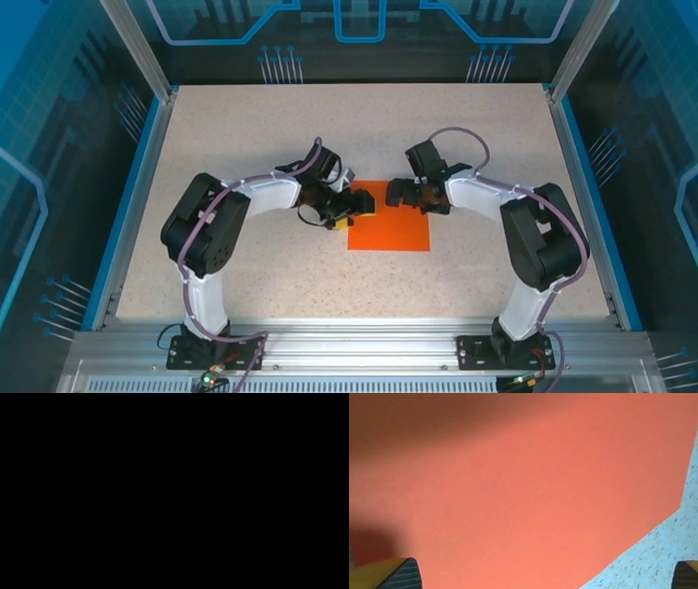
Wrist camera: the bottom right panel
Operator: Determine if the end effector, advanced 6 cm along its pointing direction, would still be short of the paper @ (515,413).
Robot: no
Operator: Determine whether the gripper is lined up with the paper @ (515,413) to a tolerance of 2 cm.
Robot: no
